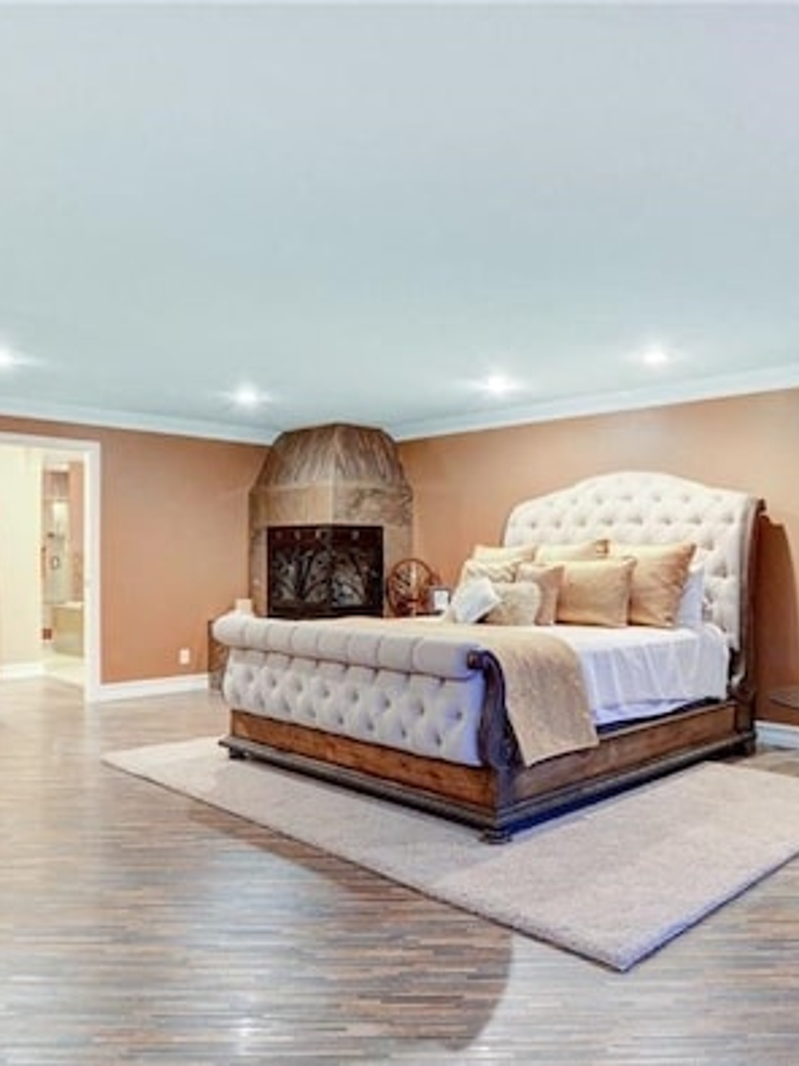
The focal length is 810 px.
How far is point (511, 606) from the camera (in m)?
4.79
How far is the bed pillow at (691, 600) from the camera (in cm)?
497.3
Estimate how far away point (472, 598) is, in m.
4.73
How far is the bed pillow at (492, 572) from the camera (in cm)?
521.3
